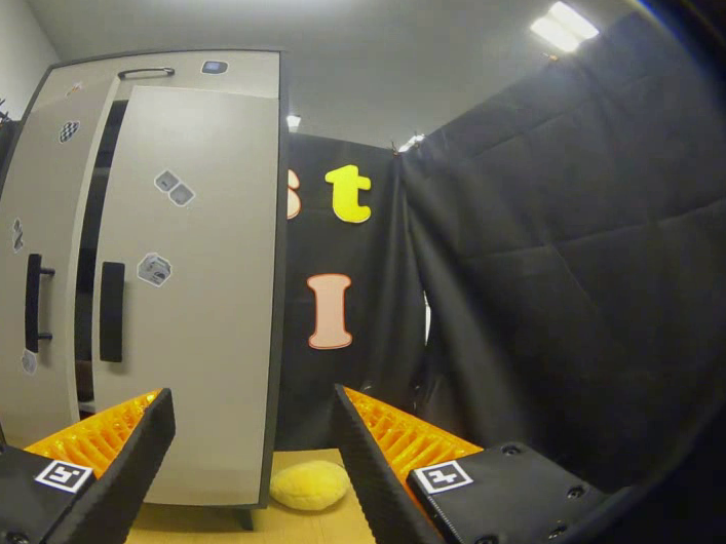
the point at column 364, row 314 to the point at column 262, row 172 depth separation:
32.9 inches
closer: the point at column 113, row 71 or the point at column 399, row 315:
The point at column 113, row 71
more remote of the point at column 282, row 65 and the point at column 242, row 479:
The point at column 282, row 65
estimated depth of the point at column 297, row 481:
23.2 inches
